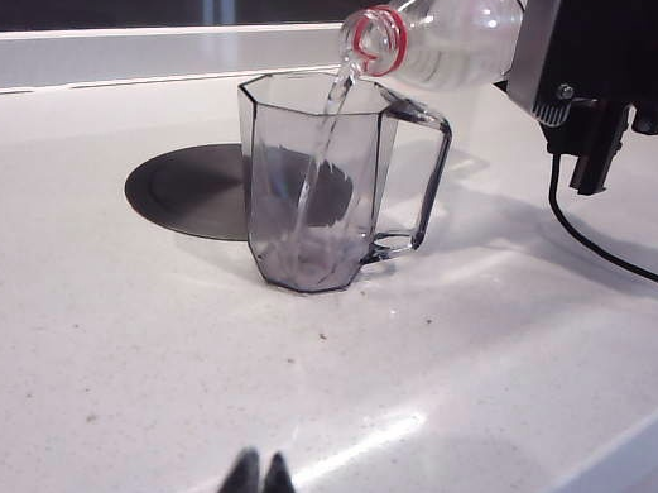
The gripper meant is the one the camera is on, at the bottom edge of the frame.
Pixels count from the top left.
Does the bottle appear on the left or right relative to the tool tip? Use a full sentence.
Measured against the claw, the bottle lies right.
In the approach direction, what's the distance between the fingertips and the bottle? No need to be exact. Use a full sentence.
Counting only the direction the gripper points, the bottle is ahead of the jaw tips by 25 centimetres.
